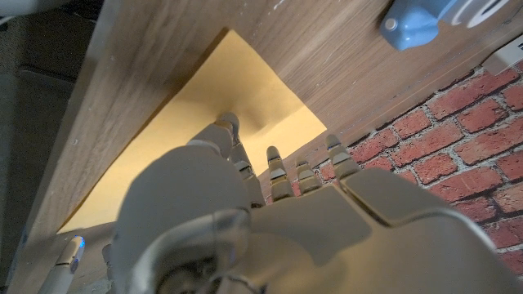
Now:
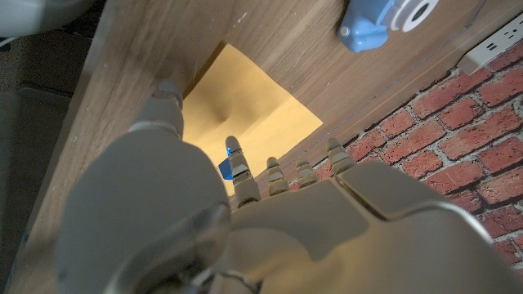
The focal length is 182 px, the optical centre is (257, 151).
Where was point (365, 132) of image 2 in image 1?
[377, 131]
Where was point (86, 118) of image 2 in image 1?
[88, 119]
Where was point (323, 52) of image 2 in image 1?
[357, 47]
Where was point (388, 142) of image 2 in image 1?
[400, 143]
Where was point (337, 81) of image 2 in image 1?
[363, 79]
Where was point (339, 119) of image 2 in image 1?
[355, 118]
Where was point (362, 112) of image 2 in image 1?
[379, 111]
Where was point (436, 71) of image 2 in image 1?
[460, 70]
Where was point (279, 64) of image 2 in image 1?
[310, 60]
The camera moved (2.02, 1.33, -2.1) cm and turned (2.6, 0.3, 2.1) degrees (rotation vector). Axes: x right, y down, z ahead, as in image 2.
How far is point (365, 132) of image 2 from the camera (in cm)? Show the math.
Match in image 1: (377, 131)
Lens distortion: small
Corrected for the turn = (377, 131) rotated by (-2.6, -0.3, -2.1) degrees = (374, 135)
Shift in x = 374 − 365 = 9 px, too small to triangulate
Depth by eye ≈ 67.1 cm
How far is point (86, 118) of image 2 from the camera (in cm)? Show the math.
Match in image 1: (88, 119)
Lens distortion: small
Corrected for the turn = (88, 119) rotated by (-2.6, -0.3, -2.1) degrees = (86, 134)
Shift in y = 134 − 118 = 16 px
Pixels from centre = 134 − 151 = -17 px
Depth = (focal length × move down − pixels from centre × move ahead) ÷ shift = (182 × 1.33 − (-17) × (-2.1)) ÷ 16 = (242.06 − 35.7) ÷ 16 = 206.36 ÷ 16 = 12.9 cm
